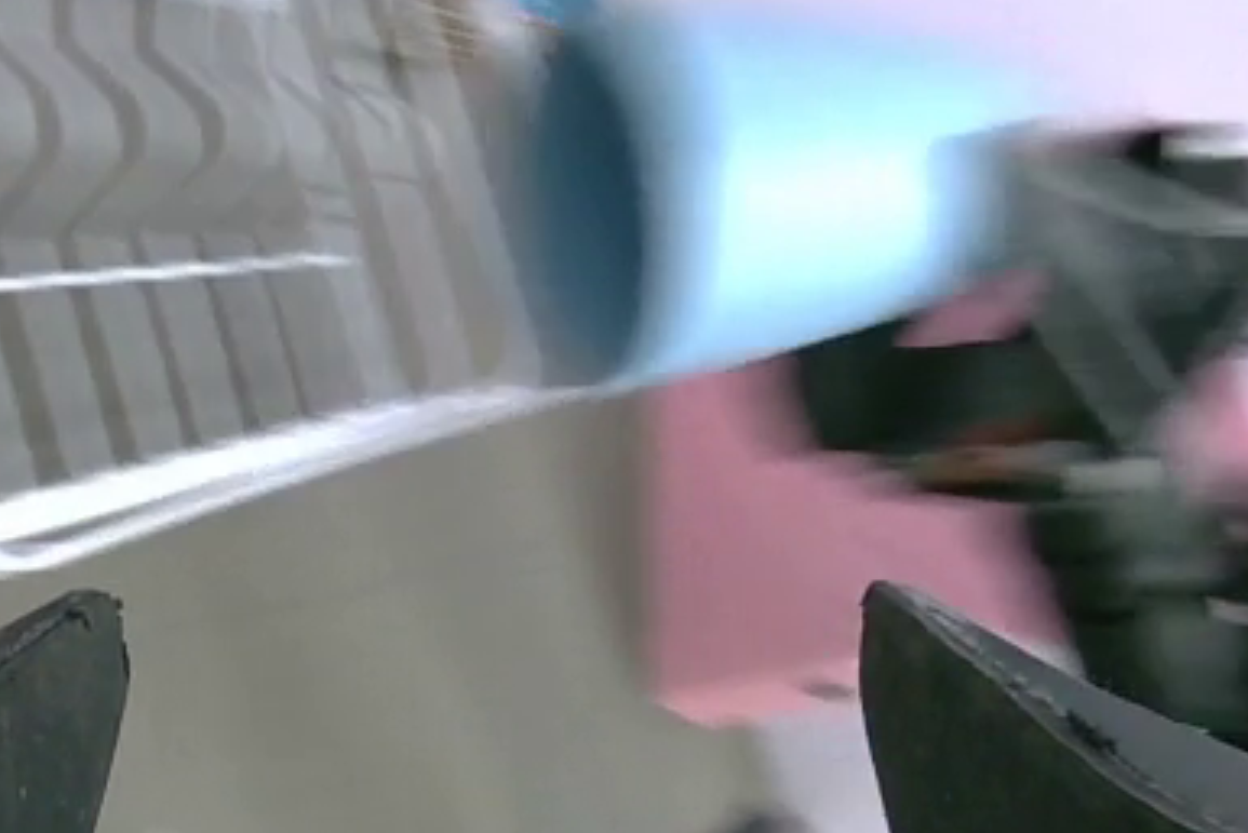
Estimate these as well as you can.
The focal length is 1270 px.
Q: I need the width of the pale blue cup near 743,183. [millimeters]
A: 65 millimeters.
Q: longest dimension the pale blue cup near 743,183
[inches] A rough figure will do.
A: 4 inches.
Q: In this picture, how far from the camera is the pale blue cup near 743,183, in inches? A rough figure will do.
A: 9 inches.
